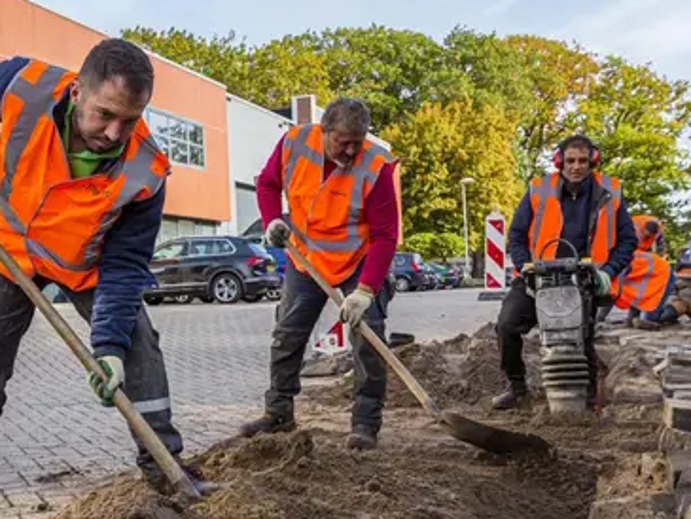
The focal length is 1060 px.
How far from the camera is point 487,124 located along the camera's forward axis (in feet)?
155

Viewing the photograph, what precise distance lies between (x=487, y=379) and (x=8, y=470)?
3919 mm

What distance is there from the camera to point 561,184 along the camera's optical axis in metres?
6.61

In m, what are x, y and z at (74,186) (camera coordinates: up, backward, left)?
(0.24, -3.52, 0.91)

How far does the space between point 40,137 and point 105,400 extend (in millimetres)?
898

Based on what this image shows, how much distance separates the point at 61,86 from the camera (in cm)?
355

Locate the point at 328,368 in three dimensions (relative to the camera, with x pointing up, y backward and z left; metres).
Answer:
(-0.93, -9.02, 0.15)

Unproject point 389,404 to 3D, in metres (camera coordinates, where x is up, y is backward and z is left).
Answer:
(-0.97, -7.04, -0.29)

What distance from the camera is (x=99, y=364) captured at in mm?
3395

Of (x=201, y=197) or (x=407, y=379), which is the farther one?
(x=201, y=197)

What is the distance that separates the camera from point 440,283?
3577 centimetres

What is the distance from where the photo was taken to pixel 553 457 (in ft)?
16.0

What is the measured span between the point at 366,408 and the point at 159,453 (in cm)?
199

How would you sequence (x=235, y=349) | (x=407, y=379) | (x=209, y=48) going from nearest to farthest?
(x=407, y=379) < (x=235, y=349) < (x=209, y=48)

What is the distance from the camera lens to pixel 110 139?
345 centimetres

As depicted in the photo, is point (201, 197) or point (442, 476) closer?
point (442, 476)

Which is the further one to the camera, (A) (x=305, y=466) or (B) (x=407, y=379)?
(B) (x=407, y=379)

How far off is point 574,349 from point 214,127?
3011cm

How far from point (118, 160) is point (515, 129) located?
49.4 meters

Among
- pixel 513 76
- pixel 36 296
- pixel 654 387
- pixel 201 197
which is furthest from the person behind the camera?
pixel 513 76

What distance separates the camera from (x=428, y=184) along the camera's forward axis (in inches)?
1861

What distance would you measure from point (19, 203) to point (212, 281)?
19.6 meters

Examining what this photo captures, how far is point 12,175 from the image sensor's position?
355 centimetres
